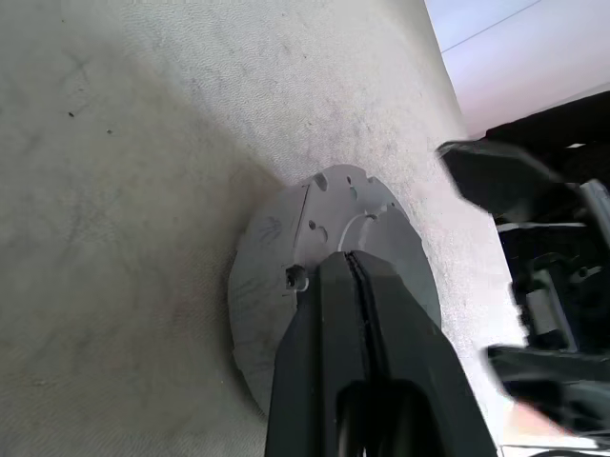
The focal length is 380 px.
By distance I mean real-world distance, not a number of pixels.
measured distance the point at (382, 71) to the point at (453, 296): 18.8 cm
depth of the point at (233, 211): 12.2 cm
the point at (470, 162) distance from lens: 13.5 cm
